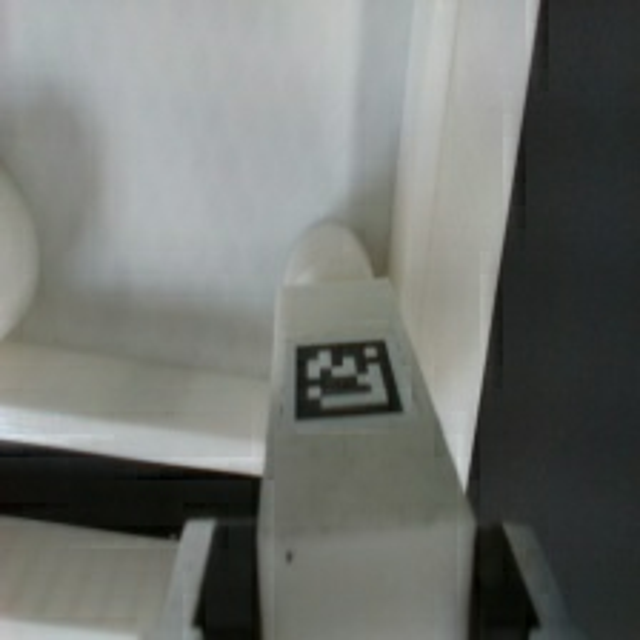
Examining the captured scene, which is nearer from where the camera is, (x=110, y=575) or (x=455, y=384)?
(x=455, y=384)

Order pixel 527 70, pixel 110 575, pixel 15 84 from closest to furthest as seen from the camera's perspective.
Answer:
pixel 527 70
pixel 15 84
pixel 110 575

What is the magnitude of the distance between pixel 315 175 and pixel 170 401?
0.061m

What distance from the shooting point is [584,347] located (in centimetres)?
16.7

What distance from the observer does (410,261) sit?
0.125m

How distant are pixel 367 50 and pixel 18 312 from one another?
0.117 meters

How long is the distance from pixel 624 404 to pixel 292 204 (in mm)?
134

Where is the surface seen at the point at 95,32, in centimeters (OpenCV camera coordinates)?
(-6.7, -4.7, 13.3)

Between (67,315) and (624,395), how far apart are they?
0.202 metres

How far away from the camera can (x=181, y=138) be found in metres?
0.140

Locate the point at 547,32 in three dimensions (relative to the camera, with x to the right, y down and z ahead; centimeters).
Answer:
(7.0, -5.0, 14.2)

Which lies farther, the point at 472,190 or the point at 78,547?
the point at 78,547

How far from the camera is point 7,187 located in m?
0.141

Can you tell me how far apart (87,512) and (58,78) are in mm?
92

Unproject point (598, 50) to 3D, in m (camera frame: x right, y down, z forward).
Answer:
(0.087, -0.048, 0.144)

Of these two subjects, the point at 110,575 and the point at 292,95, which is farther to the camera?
the point at 110,575

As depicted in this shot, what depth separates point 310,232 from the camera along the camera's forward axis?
0.478 feet

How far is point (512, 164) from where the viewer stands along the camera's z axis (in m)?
0.120

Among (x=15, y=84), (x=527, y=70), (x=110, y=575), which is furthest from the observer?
(x=110, y=575)

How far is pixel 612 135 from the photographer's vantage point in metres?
0.151

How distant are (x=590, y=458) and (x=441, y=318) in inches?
3.59

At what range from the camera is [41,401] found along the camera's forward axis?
0.137 meters

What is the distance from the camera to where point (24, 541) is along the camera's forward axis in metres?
0.167
